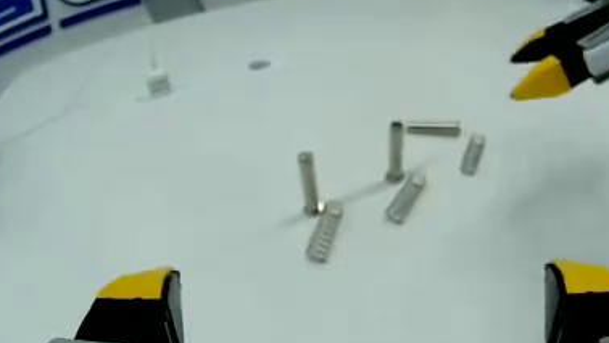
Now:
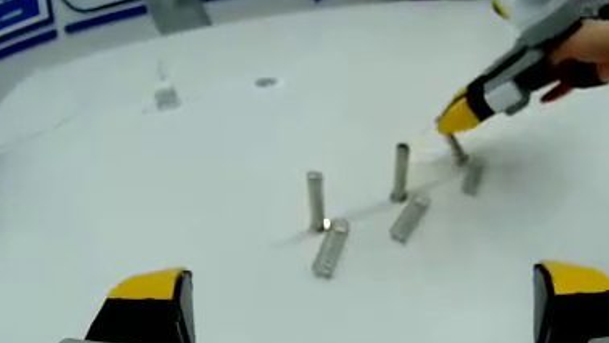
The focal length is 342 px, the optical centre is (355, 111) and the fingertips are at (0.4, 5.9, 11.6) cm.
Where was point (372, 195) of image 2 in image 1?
[367, 176]
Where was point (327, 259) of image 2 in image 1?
[321, 244]
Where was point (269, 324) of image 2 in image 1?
[262, 313]
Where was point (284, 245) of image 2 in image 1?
[276, 230]
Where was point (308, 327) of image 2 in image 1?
[302, 315]
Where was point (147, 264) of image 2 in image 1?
[137, 263]
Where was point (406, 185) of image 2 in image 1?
[402, 165]
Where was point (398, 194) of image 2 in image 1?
[394, 174]
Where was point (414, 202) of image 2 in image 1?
[411, 182]
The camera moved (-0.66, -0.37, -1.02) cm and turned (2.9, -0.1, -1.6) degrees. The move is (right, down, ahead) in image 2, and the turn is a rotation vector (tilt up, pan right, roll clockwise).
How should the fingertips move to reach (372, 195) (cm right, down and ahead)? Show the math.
In image 1: (367, 176)
Lens distortion: small
Corrected for the turn = (367, 176) rotated by (-2.9, 0.1, 1.6) degrees = (366, 194)
Shift in x = 366 - 372 = -6 px, too small to triangulate
Depth by eye: about 32.1 cm
Right of the camera: about 1.6 cm
Down from the camera: about 8.1 cm
Offset = (right, down, depth) - fingertips = (1.6, 8.1, 32.1) - (0.4, 5.9, 11.6) = (1.2, 2.2, 20.5) cm
Between the fingers? no
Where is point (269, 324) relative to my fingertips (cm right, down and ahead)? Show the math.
In image 1: (262, 313)
Lens distortion: too large to triangulate
Depth by eye: about 19.5 cm
Right of the camera: about -5.9 cm
Down from the camera: about 14.6 cm
Offset = (right, down, depth) - fingertips = (-5.9, 14.6, 19.5) - (0.4, 5.9, 11.6) = (-6.3, 8.7, 7.9) cm
Between the fingers? no
